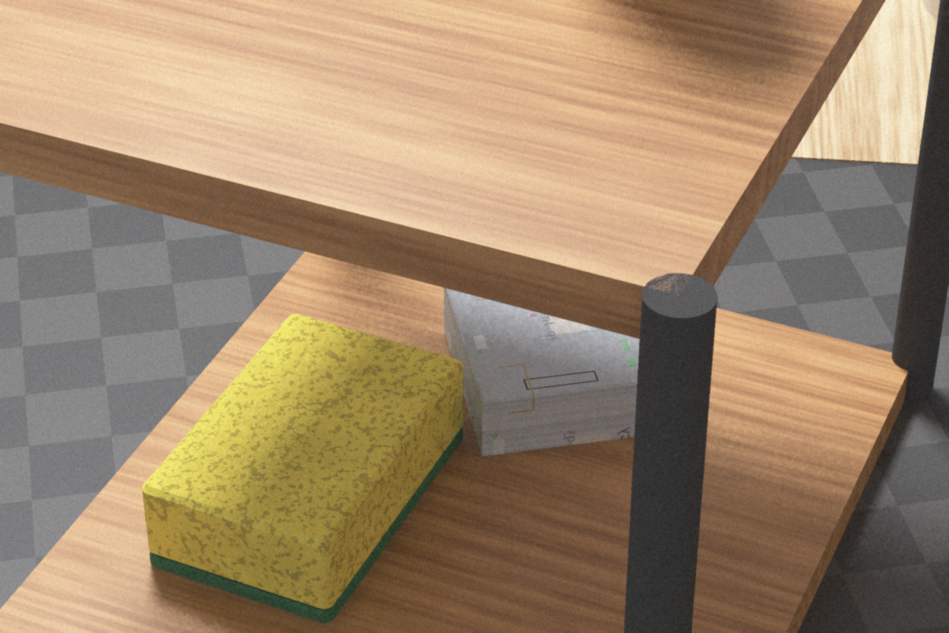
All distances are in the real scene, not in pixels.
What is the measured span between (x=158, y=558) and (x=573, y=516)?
153 mm

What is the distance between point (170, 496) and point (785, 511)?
0.228 metres

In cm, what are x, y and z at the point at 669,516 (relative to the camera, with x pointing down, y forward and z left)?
(5.1, 59.5, -4.9)

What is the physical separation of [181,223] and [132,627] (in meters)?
0.271

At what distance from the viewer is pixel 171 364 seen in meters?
0.969

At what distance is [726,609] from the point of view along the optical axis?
0.831 m

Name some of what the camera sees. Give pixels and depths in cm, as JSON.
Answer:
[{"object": "sponge", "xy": [305, 467], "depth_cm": 83.4}]

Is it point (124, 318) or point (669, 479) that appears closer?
point (669, 479)

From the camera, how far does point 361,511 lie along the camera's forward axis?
824mm

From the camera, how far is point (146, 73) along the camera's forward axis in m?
0.645

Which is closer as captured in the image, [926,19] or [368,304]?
[368,304]

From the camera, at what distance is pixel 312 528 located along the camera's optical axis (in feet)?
2.652

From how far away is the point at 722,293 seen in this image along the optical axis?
1.007 metres

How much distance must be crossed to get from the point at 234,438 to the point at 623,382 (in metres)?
0.150

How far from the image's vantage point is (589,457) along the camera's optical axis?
897mm

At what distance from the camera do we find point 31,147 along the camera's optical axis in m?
0.626

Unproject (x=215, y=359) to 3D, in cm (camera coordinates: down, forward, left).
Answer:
(1.7, 94.5, 10.4)

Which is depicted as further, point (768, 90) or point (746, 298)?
point (746, 298)
